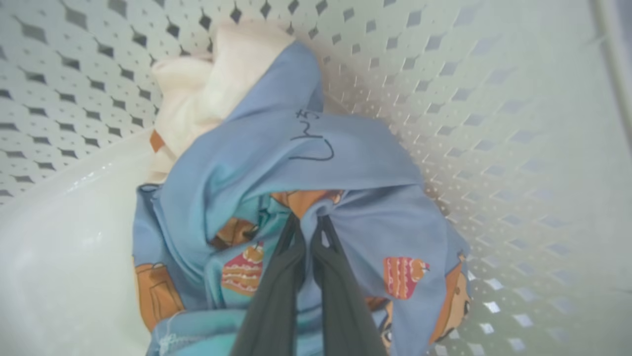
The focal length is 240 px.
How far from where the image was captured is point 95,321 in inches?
5.06

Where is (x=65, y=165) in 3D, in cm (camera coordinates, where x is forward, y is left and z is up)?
(11.6, 12.6, 0.3)

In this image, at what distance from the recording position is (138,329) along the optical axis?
0.441ft

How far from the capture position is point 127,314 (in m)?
0.133

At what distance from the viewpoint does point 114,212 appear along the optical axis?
13.3cm

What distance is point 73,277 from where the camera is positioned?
0.127m

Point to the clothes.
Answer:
[232, 168]

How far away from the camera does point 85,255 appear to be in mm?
130

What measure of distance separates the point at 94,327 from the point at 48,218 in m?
0.066

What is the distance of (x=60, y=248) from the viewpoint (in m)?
0.126

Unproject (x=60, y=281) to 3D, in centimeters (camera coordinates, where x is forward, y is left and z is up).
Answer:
(12.5, 14.1, -6.1)

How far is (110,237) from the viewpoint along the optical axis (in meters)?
0.133

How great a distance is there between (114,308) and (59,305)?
0.029 m
